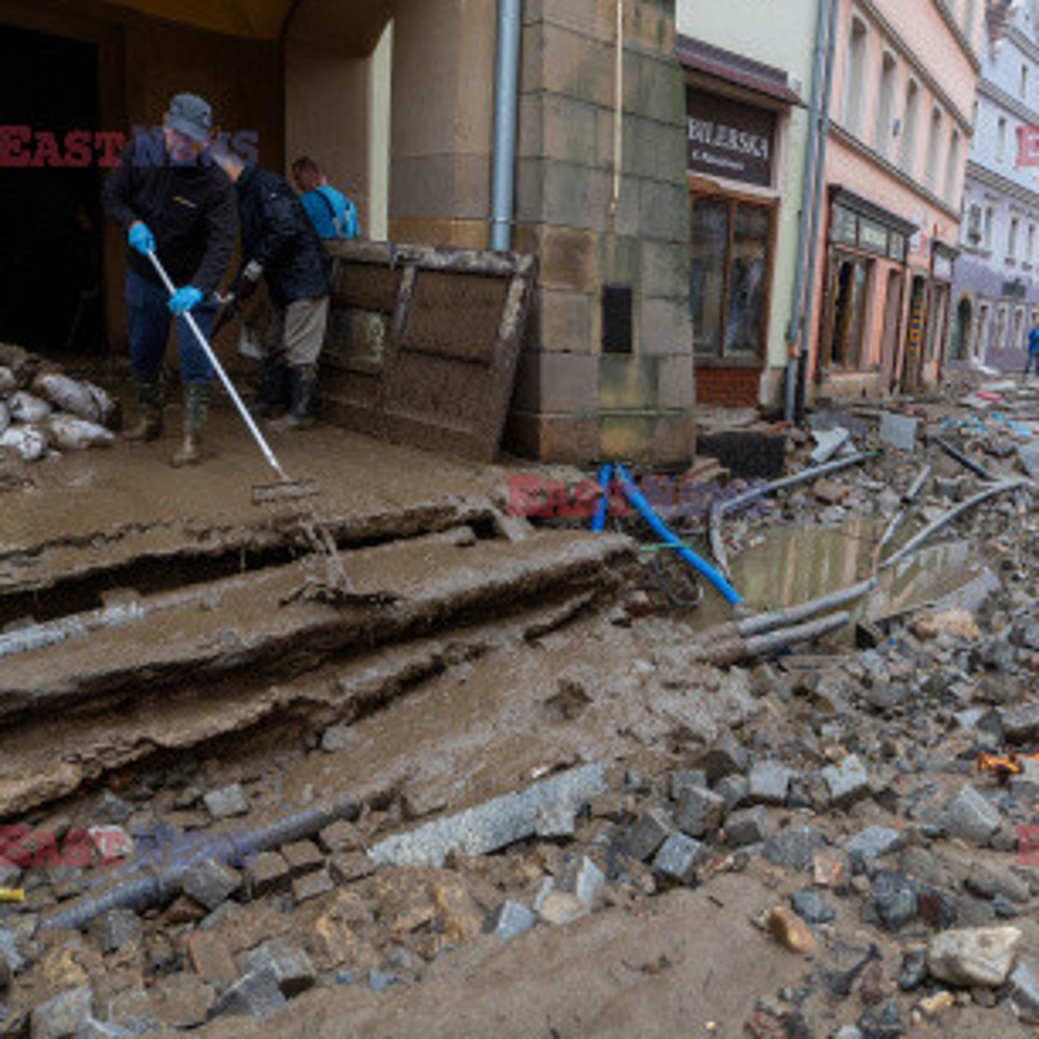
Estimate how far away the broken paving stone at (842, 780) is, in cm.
363.9
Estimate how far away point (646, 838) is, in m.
3.28
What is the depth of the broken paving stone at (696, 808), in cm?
343.9
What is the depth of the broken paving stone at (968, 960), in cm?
250.9
